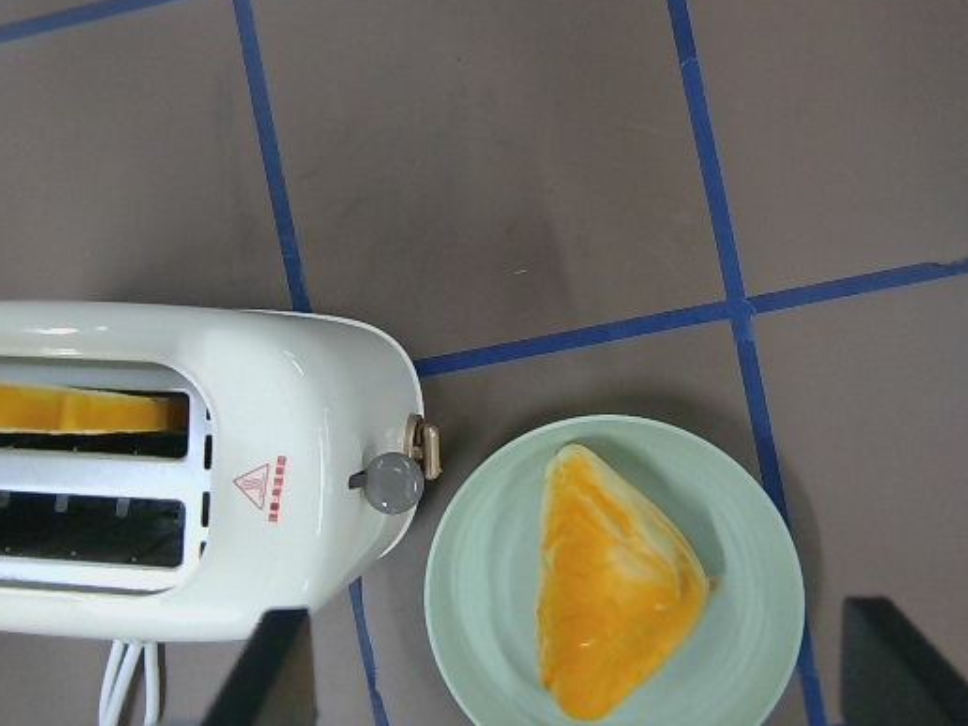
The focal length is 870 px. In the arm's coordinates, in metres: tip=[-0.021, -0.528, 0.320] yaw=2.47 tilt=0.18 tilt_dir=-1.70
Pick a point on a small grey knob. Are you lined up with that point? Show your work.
Small grey knob: at (393, 479)
Where the gripper would land: (584, 434)
Offset right in the image ≈ -0.074 m
Offset up in the image ≈ -0.003 m
Image right, in the arm's axes = (cos(yaw), sin(yaw)) = (cos(2.47), sin(2.47)) = (-0.783, 0.622)
Image up, in the arm's axes = (-sin(yaw), cos(yaw)) = (-0.622, -0.783)
Move = offset right × image right + offset up × image up = -0.074 × (-0.783, 0.622) + (-0.003) × (-0.622, -0.783) = (0.060, -0.044) m
Target = tip + move = (-0.021, -0.528) + (0.060, -0.044) = (0.039, -0.572) m
Distance to move = √(0.060² + (-0.044)²) = 0.074 m
Lined up (within 0.02 m)? 0.074 ≥ 0.02, so no
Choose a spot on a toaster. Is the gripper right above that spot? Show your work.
Toaster: at (233, 513)
Where the gripper would land: (584, 434)
Offset right in the image ≈ -0.131 m
Offset up in the image ≈ -0.012 m
Image right, in the arm's axes = (cos(yaw), sin(yaw)) = (cos(2.47), sin(2.47)) = (-0.783, 0.622)
Image up, in the arm's axes = (-sin(yaw), cos(yaw)) = (-0.622, -0.783)
Move = offset right × image right + offset up × image up = -0.131 × (-0.783, 0.622) + (-0.012) × (-0.622, -0.783) = (0.110, -0.072) m
Target = tip + move = (-0.021, -0.528) + (0.110, -0.072) = (0.089, -0.600) m
Distance to move = √(0.110² + (-0.072)²) = 0.131 m
Lined up (within 0.02 m)? 0.131 ≥ 0.02, so no
